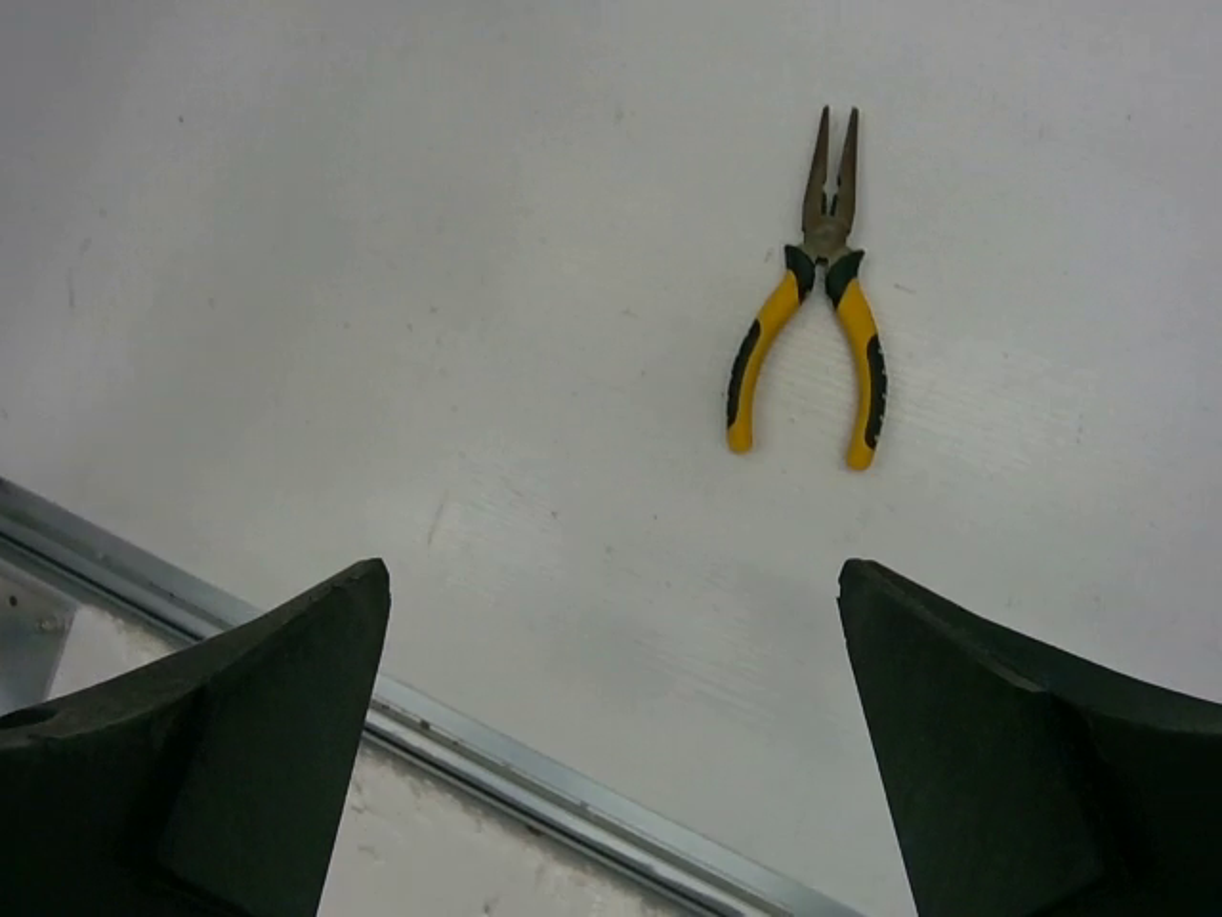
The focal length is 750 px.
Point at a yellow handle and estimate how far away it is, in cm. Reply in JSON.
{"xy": [783, 304], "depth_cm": 33.3}
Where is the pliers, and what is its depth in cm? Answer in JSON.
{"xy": [825, 224], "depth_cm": 33.1}
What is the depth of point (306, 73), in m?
0.399
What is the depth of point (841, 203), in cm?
33.0
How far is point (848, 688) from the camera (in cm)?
34.0
